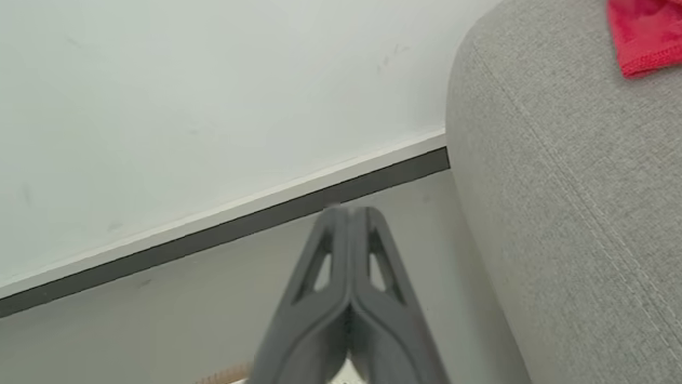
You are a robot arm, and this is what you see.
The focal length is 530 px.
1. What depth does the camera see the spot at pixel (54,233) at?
It's roughly 84.3 cm from the lens.
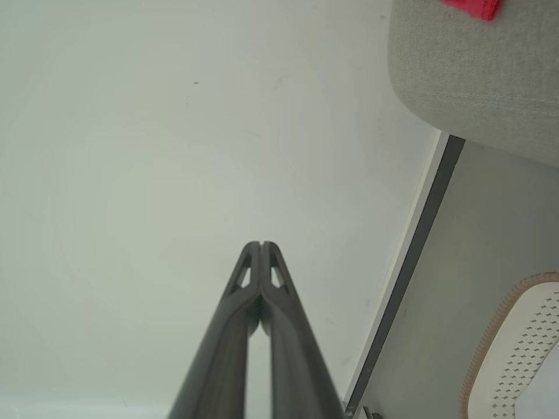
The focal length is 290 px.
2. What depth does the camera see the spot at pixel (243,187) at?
It's roughly 65.1 cm from the lens.
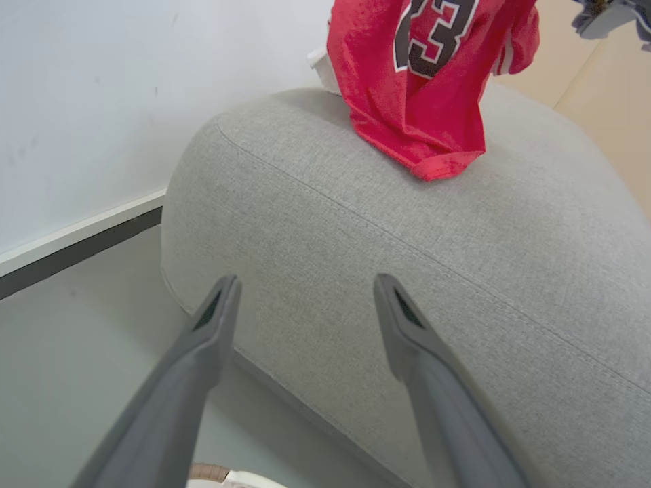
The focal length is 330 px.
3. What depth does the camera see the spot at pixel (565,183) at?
It's roughly 37.6 cm from the lens.
